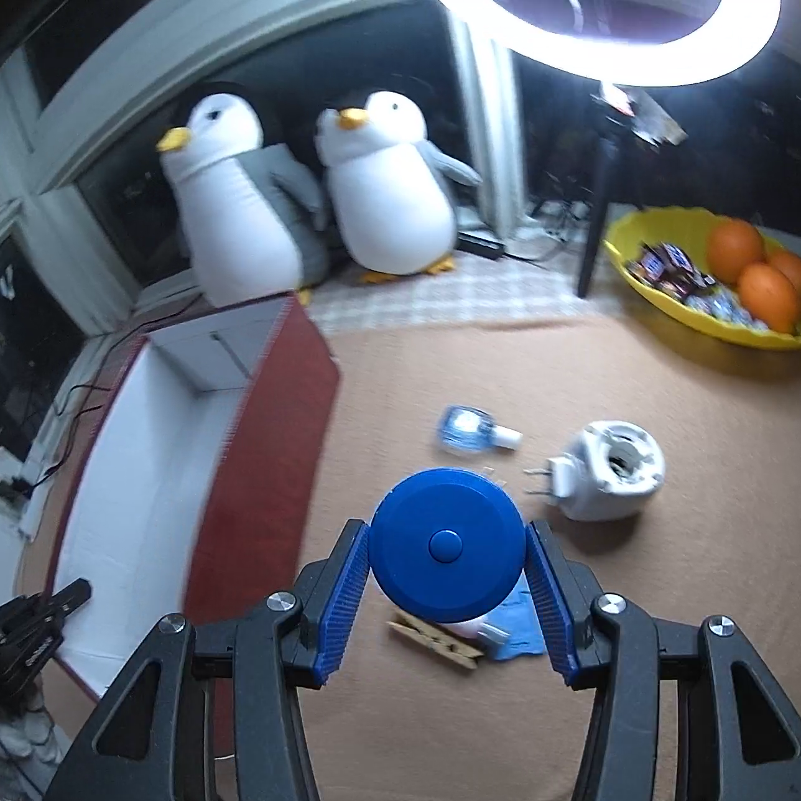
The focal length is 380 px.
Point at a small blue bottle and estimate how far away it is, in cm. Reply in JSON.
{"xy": [475, 430], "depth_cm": 27.2}
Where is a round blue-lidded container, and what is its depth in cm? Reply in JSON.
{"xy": [446, 546], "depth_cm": 10.9}
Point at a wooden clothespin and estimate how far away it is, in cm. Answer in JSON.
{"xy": [436, 642], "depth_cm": 20.2}
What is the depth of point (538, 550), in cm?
10.2
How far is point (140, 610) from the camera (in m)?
0.238
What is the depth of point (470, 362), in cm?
32.1
